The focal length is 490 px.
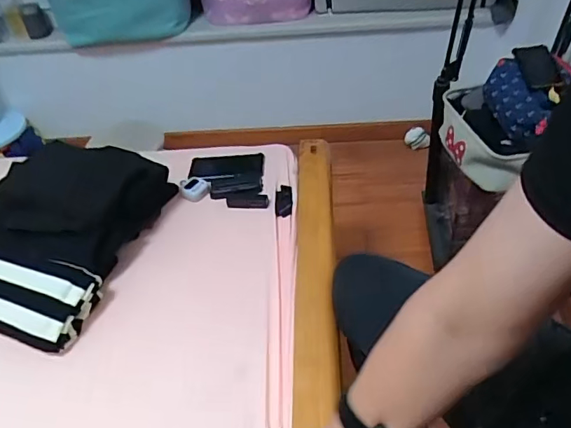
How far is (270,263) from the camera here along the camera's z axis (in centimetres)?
95.5

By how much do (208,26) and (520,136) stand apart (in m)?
1.131

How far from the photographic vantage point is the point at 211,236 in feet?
3.200

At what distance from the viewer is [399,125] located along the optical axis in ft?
6.295

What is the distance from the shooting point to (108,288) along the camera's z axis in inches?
34.32

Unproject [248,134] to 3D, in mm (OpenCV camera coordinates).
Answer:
(-152, -327, 1996)

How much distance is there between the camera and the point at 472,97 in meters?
1.208

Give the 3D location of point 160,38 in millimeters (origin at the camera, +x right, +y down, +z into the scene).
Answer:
(-444, -622, 1717)

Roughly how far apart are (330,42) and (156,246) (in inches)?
43.43

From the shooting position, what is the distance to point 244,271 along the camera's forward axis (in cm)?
95.1

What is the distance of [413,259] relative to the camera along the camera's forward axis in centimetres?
154.3

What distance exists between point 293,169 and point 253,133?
1014 mm

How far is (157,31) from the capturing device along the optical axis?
1.700 metres

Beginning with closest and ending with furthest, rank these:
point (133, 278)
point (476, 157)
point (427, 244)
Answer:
point (133, 278)
point (476, 157)
point (427, 244)

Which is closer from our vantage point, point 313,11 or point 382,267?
point 382,267

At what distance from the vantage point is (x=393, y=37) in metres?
1.753

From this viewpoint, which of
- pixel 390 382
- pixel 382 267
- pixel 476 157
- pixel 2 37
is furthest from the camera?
pixel 2 37

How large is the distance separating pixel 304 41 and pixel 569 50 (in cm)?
86.2

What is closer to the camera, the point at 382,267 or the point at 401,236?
the point at 382,267

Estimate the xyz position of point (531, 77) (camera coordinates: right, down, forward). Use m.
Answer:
(0.557, -0.309, 1.086)

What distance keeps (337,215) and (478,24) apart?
77.5 centimetres

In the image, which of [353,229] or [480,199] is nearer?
[480,199]

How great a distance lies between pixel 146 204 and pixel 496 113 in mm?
797
